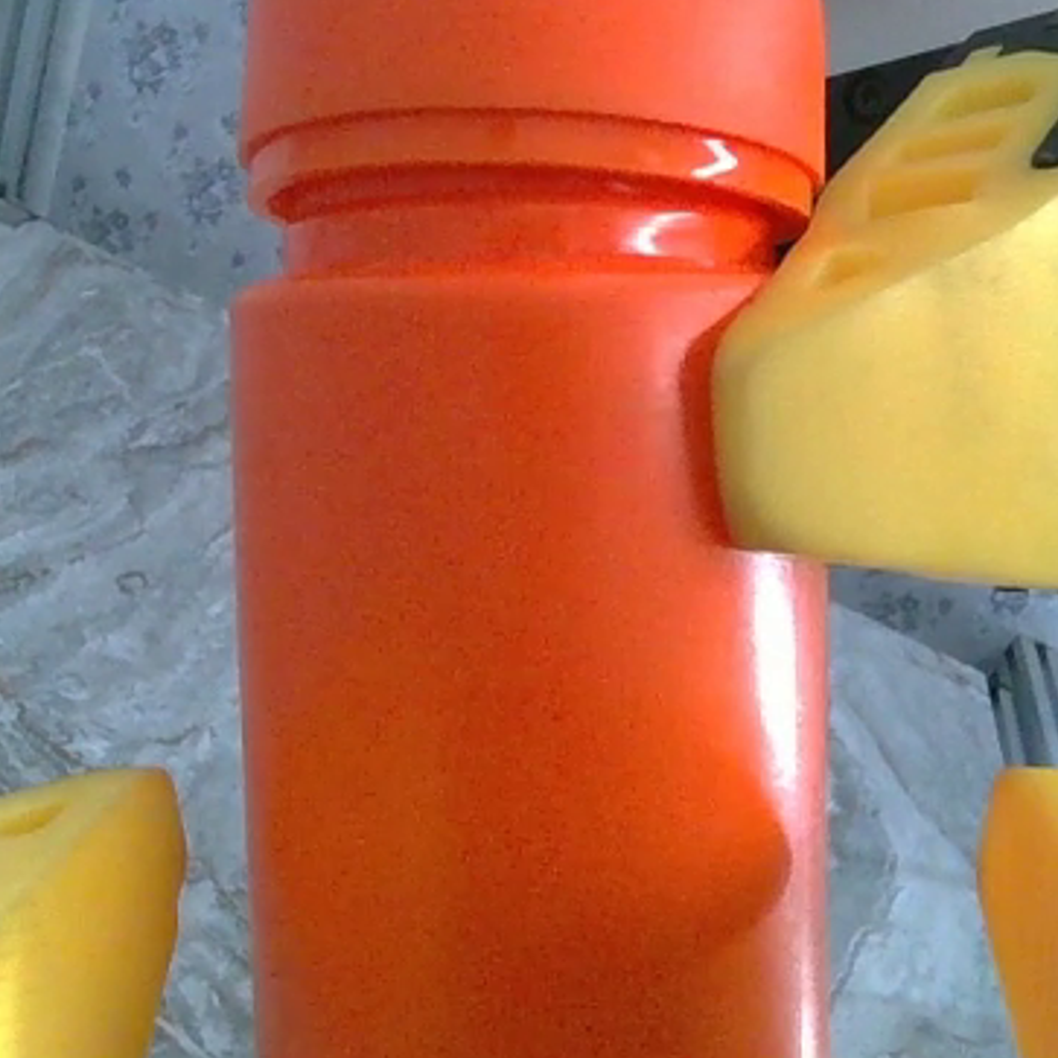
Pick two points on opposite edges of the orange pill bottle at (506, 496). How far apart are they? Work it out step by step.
True size ≈ 3.8 cm
Opposite edges: (237, 496), (715, 496)
Size in pixels = 715 - 237 = 478 px
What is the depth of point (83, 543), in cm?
48.5
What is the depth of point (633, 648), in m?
0.08
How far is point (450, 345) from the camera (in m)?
0.08
